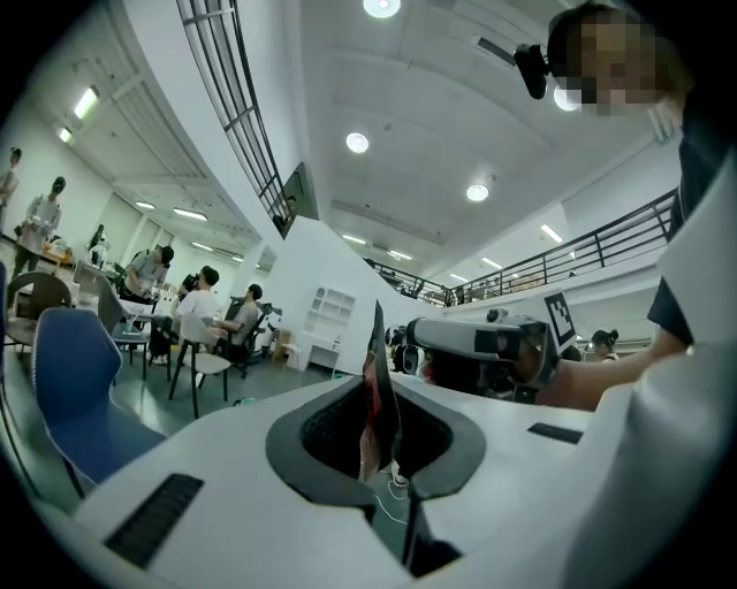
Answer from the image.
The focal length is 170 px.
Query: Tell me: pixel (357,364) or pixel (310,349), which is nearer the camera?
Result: Pixel (310,349) is closer.
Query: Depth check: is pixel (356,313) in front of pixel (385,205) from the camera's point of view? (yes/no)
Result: yes
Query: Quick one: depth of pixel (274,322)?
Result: About 3.75 m.
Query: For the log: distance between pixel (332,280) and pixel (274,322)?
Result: The distance is about 1.78 m.
